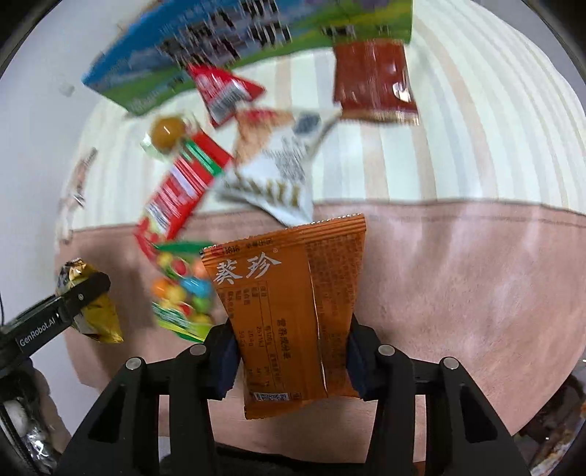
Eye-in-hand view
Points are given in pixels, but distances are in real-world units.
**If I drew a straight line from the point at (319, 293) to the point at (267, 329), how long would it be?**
1.0 inches.

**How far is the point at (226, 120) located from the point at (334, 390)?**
9.6 inches.

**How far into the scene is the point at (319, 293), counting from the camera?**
3.3 inches.

